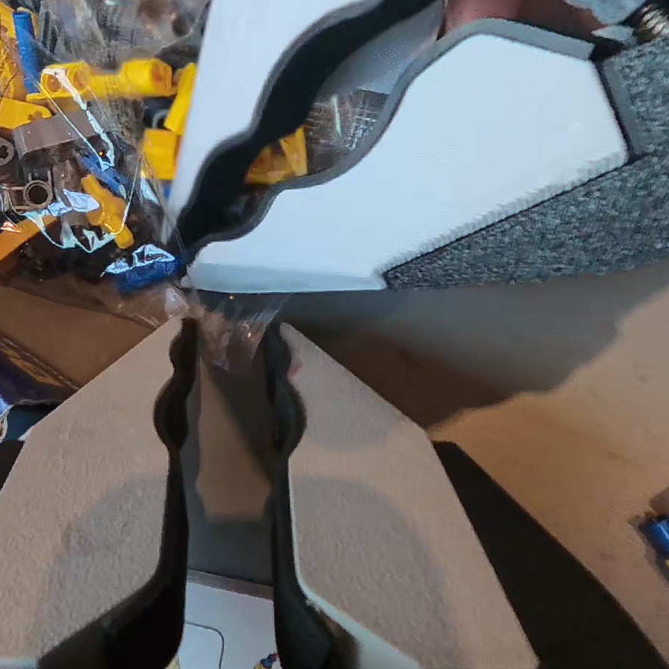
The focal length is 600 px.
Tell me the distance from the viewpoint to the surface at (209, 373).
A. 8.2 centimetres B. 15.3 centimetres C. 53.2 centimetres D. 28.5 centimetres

B

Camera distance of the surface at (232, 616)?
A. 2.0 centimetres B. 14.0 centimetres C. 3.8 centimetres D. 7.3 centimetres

B

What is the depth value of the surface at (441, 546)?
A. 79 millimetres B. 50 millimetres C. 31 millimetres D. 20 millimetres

A

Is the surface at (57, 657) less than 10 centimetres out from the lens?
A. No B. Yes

B

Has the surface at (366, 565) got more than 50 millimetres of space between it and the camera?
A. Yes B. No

A

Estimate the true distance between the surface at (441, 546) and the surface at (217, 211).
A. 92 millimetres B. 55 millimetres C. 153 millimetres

A

